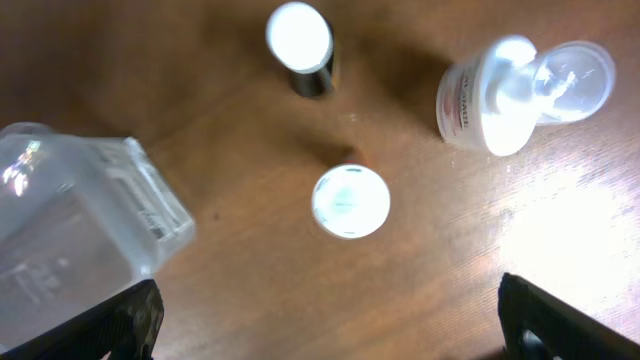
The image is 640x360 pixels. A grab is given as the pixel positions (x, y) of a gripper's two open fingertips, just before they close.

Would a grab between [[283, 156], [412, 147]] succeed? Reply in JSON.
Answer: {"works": false, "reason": "slips"}

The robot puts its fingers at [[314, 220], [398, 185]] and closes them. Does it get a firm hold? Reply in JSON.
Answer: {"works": true}

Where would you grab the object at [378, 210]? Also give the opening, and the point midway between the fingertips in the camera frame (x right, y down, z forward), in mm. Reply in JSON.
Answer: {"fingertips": [[303, 190], [401, 194]], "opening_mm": 66, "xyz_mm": [23, 9, 218]}

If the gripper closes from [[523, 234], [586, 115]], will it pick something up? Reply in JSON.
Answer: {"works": false, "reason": "slips"}

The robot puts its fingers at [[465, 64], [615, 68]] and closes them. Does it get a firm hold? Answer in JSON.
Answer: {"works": true}

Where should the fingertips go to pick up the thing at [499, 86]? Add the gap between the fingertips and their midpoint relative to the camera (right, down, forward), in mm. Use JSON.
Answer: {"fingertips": [[521, 158], [581, 25]], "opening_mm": 64, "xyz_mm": [111, -40, 153]}

